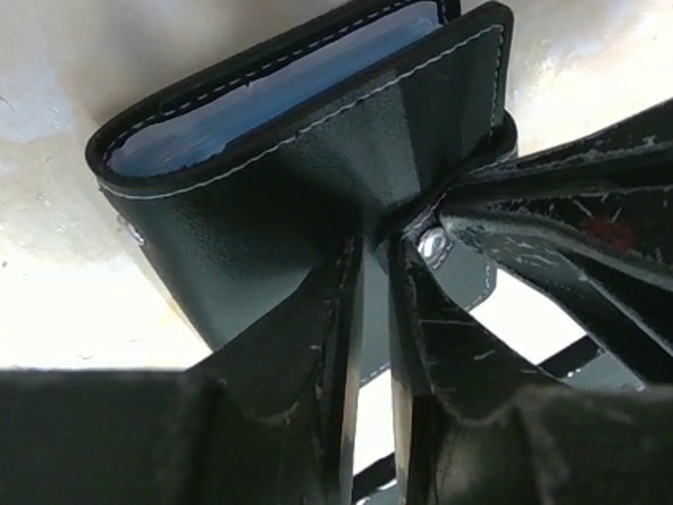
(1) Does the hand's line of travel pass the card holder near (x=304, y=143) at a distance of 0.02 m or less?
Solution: No
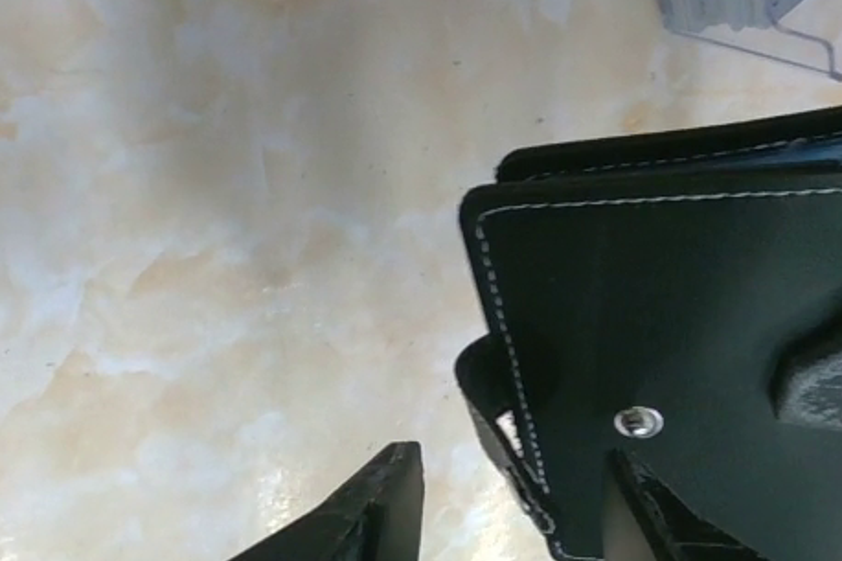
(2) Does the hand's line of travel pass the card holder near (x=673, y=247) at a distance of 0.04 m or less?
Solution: No
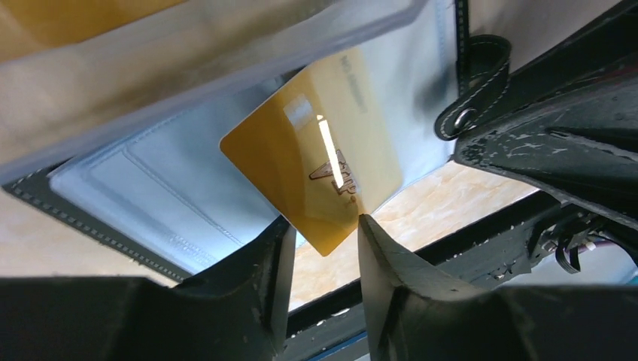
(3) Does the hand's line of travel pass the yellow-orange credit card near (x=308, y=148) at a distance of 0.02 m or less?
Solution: No
